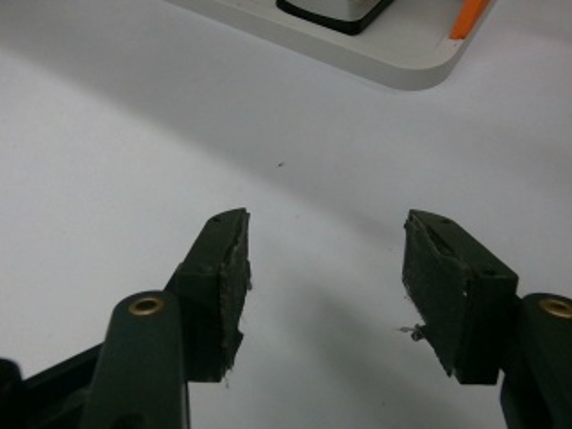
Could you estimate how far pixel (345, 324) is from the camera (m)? The depth is 0.127 meters.
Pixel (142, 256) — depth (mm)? Maybe 144 millimeters.
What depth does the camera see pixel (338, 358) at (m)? Maybe 0.122 meters.
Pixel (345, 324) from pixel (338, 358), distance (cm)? Somewhere around 1.1 centimeters.
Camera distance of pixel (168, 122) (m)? Its depth is about 0.177 meters.
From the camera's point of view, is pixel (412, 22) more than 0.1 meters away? yes
